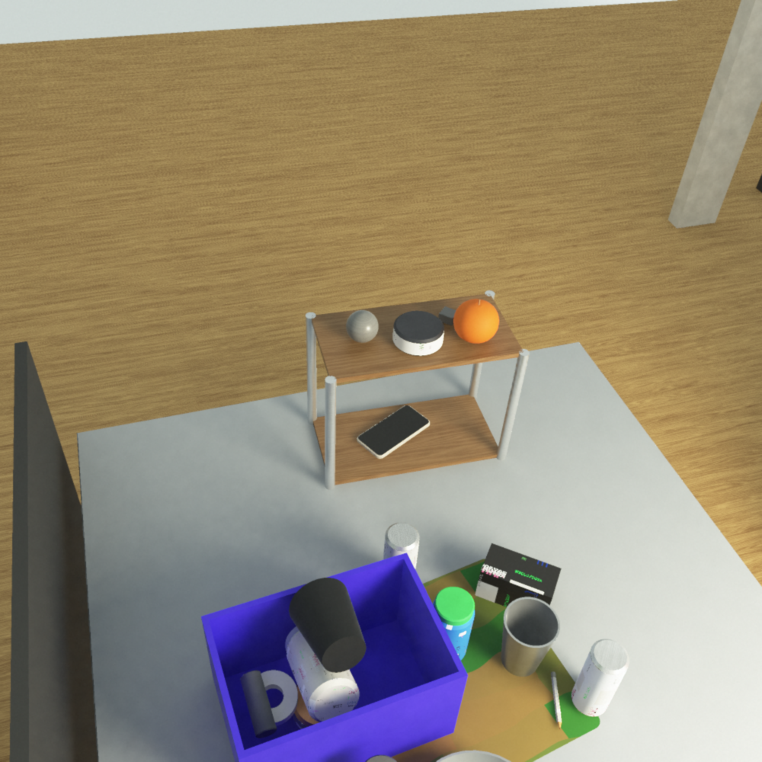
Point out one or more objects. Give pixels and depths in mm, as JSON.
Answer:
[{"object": "can", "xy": [418, 333], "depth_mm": 1337}, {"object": "jar", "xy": [319, 682], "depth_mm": 1045}]

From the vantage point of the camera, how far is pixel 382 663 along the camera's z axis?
1227 millimetres

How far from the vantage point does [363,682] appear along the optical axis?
3.948 feet

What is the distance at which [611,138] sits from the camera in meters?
4.05

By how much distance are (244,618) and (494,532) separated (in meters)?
0.50

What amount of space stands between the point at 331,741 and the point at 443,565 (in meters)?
0.41

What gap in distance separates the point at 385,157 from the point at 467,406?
243.1 centimetres

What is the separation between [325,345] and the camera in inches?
53.45

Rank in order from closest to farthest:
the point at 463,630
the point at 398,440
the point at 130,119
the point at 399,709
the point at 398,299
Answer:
the point at 399,709, the point at 463,630, the point at 398,440, the point at 398,299, the point at 130,119

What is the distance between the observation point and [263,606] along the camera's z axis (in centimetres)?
111.0

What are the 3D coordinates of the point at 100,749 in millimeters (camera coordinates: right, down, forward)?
(-387, 508, 1120)

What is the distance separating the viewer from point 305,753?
3.320ft

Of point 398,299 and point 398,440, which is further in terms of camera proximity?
point 398,299

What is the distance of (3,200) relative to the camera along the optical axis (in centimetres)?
336.7

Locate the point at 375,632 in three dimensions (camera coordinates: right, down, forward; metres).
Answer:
(-0.009, 0.392, 1.263)

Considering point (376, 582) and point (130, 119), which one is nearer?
point (376, 582)

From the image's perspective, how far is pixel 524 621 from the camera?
4.036 feet

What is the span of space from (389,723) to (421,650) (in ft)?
0.51
